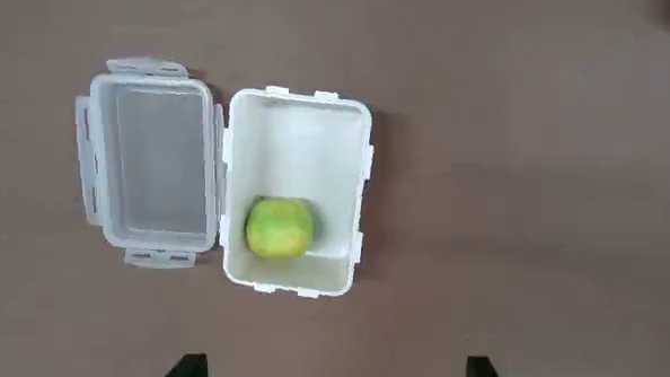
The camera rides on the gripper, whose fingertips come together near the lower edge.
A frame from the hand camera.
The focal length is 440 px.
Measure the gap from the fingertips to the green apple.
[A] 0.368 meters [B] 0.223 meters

A

